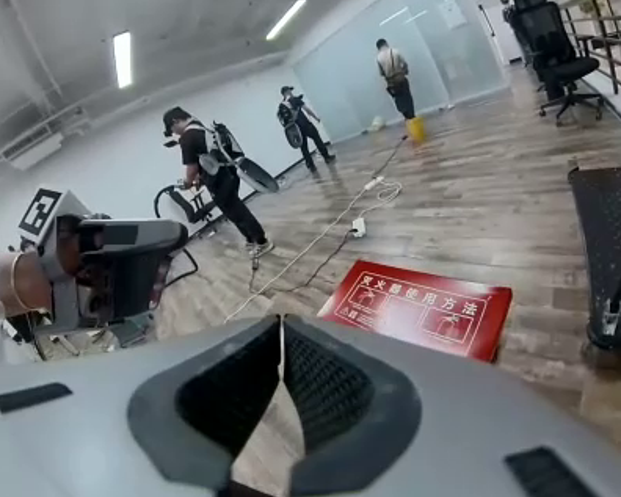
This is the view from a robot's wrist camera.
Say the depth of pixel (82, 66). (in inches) Estimated at 77.0 in.
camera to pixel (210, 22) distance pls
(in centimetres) I'd say 299.8 cm.
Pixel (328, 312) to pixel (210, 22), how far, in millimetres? It's about 5379 mm.
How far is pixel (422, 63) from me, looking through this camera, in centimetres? Around 335.5 cm.
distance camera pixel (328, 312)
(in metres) About 0.559 m from the camera.
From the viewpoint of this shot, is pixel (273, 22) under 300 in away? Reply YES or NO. YES
